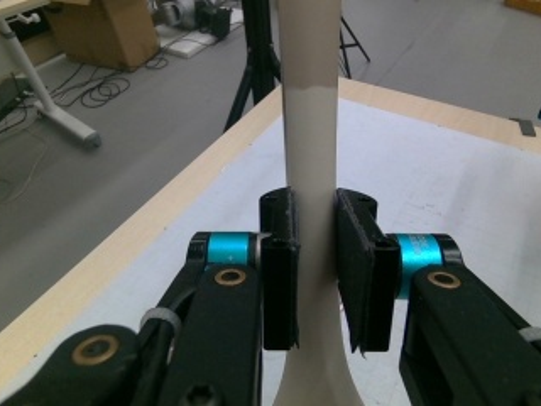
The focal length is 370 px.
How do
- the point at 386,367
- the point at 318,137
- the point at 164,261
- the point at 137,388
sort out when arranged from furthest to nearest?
1. the point at 164,261
2. the point at 386,367
3. the point at 318,137
4. the point at 137,388

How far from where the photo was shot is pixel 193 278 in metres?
0.08

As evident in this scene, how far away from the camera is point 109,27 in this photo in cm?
196.3

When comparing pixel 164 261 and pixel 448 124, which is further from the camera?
pixel 448 124

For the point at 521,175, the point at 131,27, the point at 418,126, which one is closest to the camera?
the point at 521,175

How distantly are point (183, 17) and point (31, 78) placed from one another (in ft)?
3.34

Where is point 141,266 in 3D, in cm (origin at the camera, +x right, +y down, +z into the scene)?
(-16.1, 7.9, 46.2)

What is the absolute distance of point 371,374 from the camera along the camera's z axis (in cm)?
35.5

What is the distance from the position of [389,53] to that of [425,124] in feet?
5.59

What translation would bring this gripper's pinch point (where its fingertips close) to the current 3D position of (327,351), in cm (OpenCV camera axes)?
(0.6, 4.1, 0.6)

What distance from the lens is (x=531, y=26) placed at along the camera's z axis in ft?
7.27

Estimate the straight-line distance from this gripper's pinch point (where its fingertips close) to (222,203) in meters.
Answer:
0.42

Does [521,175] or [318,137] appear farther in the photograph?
[521,175]

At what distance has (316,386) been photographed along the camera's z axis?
12.2 centimetres

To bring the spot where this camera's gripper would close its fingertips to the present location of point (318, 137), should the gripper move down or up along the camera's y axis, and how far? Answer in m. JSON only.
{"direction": "up", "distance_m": 0.024}

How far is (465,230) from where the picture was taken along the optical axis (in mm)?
462

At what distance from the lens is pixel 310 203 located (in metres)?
0.10

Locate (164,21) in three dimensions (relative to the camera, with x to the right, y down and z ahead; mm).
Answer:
(-666, -1147, 2319)

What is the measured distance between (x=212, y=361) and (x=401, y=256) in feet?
0.15

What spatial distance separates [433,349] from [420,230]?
1.436ft

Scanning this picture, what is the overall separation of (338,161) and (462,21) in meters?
2.37

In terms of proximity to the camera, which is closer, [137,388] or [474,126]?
[137,388]

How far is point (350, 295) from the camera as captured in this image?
8.8 centimetres

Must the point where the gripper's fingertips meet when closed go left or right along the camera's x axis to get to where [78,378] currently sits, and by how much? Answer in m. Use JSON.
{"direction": "left", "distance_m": 0.039}

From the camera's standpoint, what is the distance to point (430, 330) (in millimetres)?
63

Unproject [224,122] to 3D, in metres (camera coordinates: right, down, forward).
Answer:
(-0.219, -0.380, 1.739)

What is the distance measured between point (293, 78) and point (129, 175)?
1562 millimetres
